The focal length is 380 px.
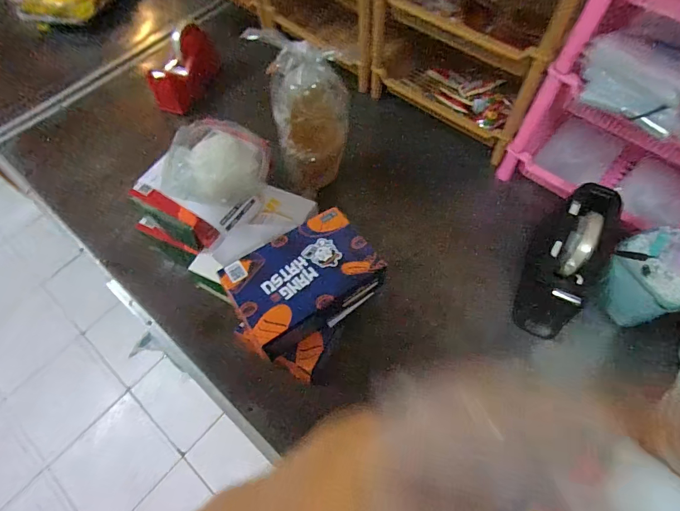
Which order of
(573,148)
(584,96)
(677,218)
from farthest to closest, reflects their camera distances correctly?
1. (573,148)
2. (677,218)
3. (584,96)

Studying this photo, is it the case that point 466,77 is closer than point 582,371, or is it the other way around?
point 582,371

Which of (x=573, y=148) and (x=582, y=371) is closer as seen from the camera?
(x=582, y=371)

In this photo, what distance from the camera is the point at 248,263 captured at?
0.470m

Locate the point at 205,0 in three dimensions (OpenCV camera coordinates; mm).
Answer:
(-325, -615, 922)

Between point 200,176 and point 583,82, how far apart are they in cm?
48.8

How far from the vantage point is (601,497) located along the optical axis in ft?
1.461

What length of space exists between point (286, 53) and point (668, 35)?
462 mm

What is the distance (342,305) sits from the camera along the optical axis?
0.473 meters

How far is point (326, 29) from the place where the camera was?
83.4 cm

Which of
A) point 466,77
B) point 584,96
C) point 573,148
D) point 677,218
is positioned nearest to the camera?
point 584,96

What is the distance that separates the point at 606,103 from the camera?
447mm

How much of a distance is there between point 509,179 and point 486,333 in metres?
0.272

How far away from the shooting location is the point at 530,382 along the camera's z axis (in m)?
0.514

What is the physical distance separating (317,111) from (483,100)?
347 mm

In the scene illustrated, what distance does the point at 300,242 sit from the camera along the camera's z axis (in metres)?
0.482

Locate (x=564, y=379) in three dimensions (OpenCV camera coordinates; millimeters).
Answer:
(295, 163, 502)

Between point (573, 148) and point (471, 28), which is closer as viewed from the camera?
point (471, 28)

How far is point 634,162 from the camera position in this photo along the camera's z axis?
0.634 m

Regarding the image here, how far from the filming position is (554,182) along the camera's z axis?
1.942 feet

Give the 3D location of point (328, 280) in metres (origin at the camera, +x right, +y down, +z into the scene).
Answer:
(-0.014, 0.030, 0.460)

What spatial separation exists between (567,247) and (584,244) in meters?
0.023

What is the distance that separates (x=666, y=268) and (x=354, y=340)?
15.92 inches
